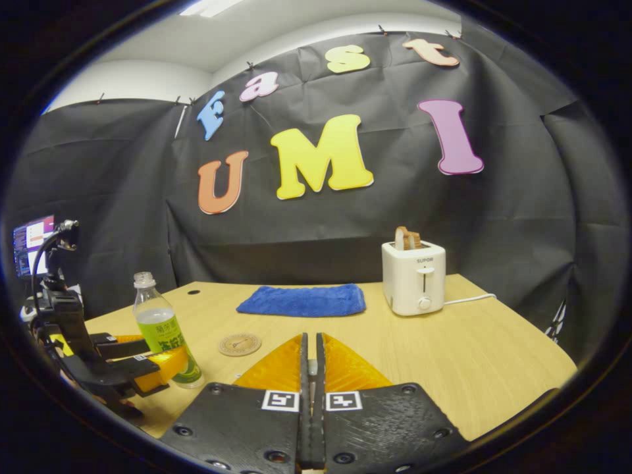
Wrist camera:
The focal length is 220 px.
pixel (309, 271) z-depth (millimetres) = 747
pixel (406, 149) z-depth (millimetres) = 571
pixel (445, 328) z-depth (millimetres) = 328
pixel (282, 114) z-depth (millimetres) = 763
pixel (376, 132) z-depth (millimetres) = 612
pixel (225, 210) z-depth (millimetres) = 870
